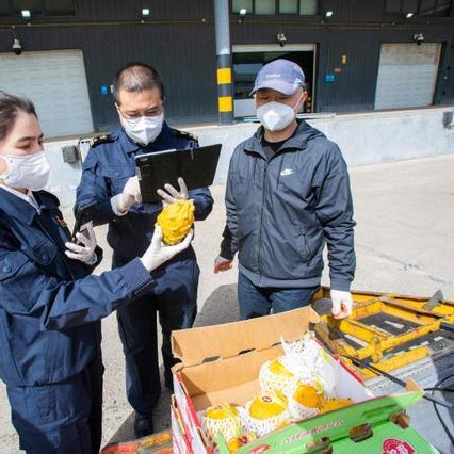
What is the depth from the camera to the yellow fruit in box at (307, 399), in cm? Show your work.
Edges: (299, 381), (299, 421)
Actual size across the view: about 12.0 cm
Apparent size = 421 - 381 = 40 px
Focal length: about 340 px
Distance = focal length * actual size / apparent size = 340 * 12.0 / 40 = 102.0 cm
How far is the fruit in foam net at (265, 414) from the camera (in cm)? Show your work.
Edges: (242, 424), (286, 403)
Actual size across the view: about 14.8 cm
Apparent size = sqrt((286 - 242)^2 + (424 - 403)^2) = 49 px
Distance = focal length * actual size / apparent size = 340 * 14.8 / 49 = 102.7 cm
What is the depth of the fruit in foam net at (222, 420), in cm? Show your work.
Edges: (202, 421), (240, 422)
Actual size across the view: about 11.6 cm
Apparent size = sqrt((240 - 202)^2 + (422 - 421)^2) = 38 px
Distance = focal length * actual size / apparent size = 340 * 11.6 / 38 = 103.8 cm
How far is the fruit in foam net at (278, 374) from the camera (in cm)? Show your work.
Edges: (258, 374), (294, 374)
Actual size across the view: about 11.5 cm
Apparent size = 294 - 258 = 36 px
Distance = focal length * actual size / apparent size = 340 * 11.5 / 36 = 108.6 cm
